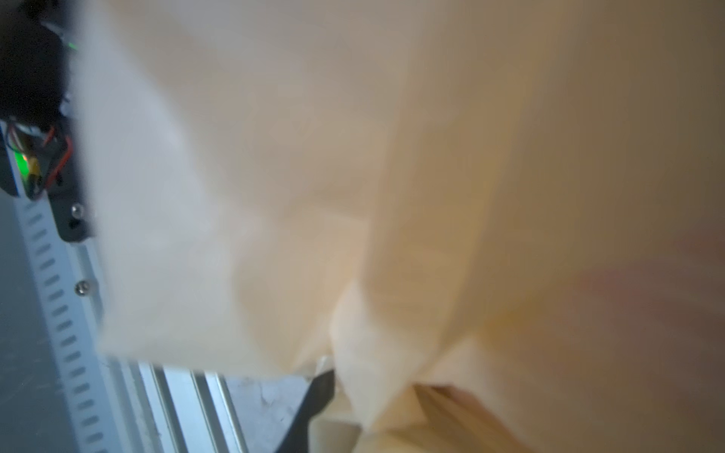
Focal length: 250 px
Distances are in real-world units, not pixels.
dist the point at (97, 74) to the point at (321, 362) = 226 millimeters.
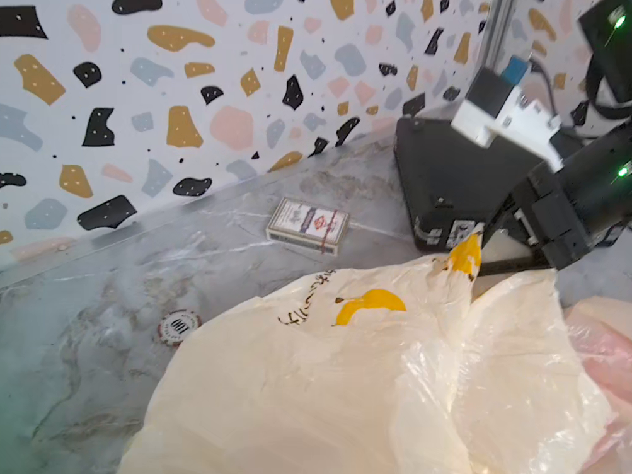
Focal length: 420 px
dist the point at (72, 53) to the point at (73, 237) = 189 millimeters.
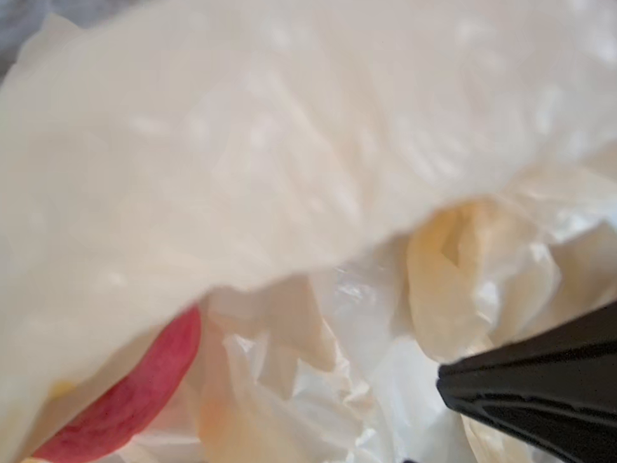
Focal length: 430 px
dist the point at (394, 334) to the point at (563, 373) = 77 millimeters.
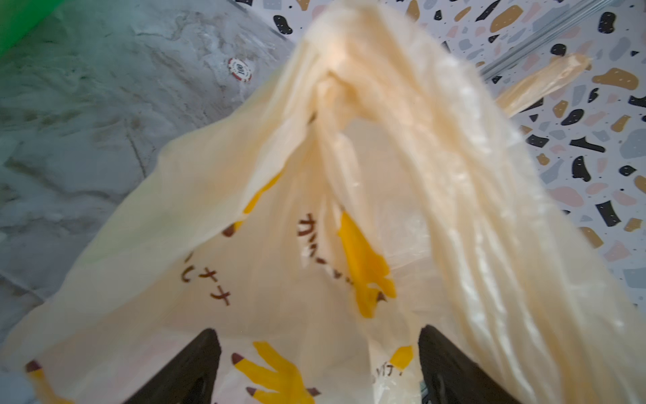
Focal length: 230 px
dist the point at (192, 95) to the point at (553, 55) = 881 millimeters.
